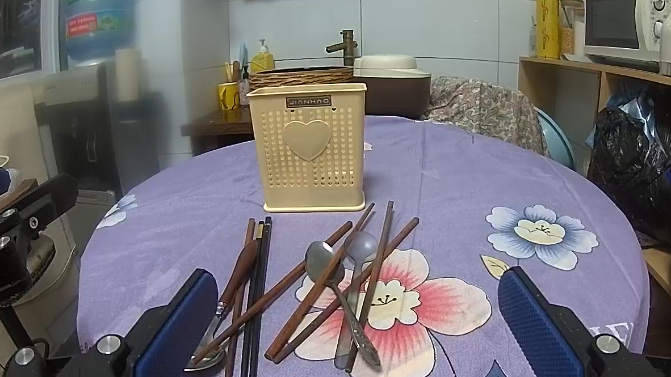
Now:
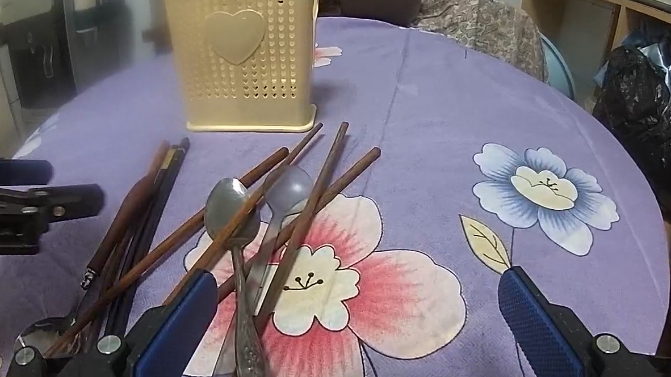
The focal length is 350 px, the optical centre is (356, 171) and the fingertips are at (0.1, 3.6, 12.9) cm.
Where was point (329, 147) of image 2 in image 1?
[383, 219]
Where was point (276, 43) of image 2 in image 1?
[339, 145]
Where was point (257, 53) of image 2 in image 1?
[324, 152]
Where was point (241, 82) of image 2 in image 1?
[311, 174]
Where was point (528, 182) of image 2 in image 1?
[527, 230]
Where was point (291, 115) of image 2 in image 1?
[350, 198]
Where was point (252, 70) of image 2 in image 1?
[320, 165]
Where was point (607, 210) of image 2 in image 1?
[589, 240]
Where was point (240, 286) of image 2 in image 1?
[344, 304]
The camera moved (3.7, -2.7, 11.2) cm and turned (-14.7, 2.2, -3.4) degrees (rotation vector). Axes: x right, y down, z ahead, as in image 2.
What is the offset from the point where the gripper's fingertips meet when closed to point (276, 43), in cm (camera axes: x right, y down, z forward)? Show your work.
Match in image 1: (339, 145)
Lens distortion: too large to triangulate
Depth by eye ≈ 27.9 cm
Right of the camera ≈ -6.8 cm
Down from the camera ≈ -10.9 cm
Offset = (right, down, depth) - fingertips = (-6.8, -10.9, 27.9) - (0.1, 3.6, 12.9) = (-6.9, -14.5, 15.0) cm
Between the fingers? no
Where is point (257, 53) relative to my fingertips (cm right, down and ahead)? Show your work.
Match in image 1: (324, 152)
Lens distortion: too large to triangulate
Depth by eye ≈ 28.3 cm
Right of the camera ≈ -8.6 cm
Down from the camera ≈ -10.2 cm
Offset = (right, down, depth) - fingertips = (-8.6, -10.2, 28.3) - (0.1, 3.6, 12.9) = (-8.7, -13.8, 15.4) cm
Between the fingers? no
